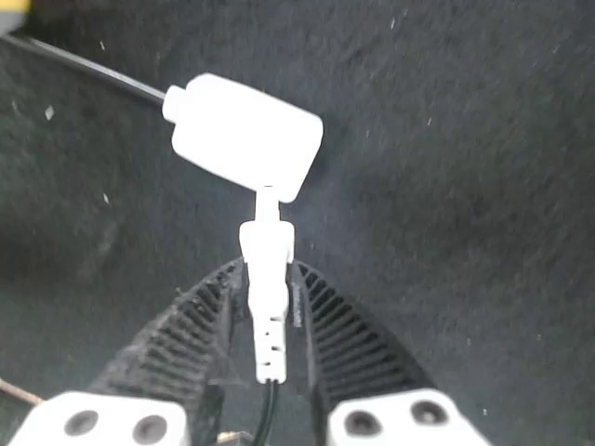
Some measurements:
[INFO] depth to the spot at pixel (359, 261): 183 millimeters
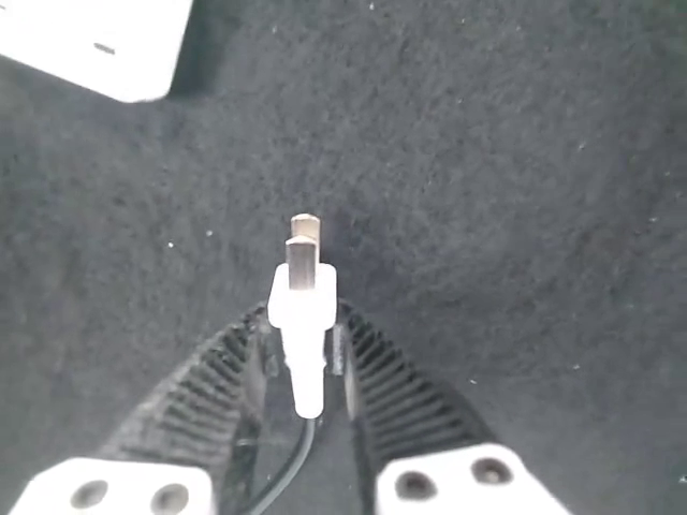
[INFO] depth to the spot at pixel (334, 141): 123 millimeters
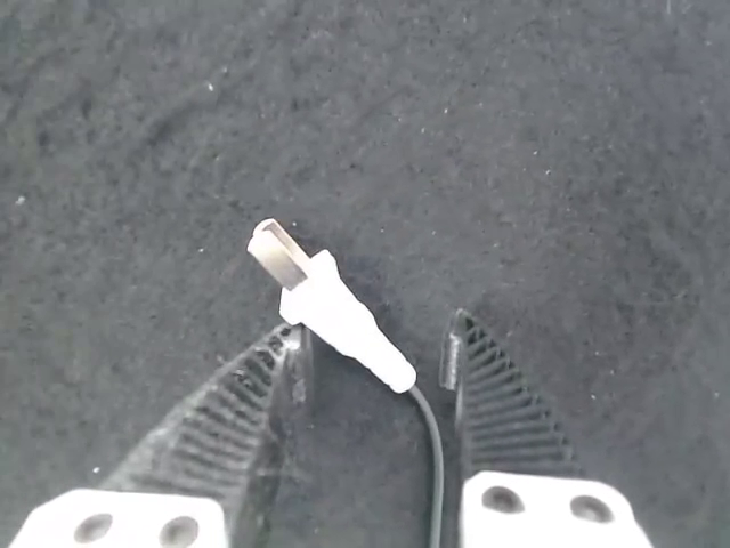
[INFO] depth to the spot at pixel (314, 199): 130 millimeters
